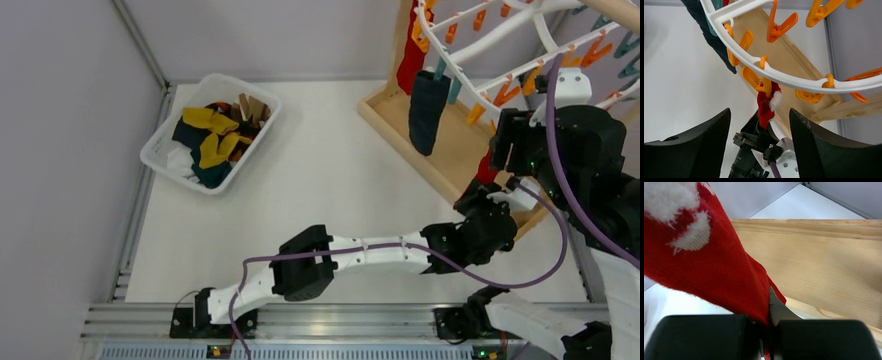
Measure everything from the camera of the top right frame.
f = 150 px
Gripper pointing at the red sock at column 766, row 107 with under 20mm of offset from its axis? no
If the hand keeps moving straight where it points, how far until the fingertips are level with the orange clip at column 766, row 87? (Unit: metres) Around 0.030m forward.
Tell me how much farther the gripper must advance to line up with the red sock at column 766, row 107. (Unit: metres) Approx. 0.024m.
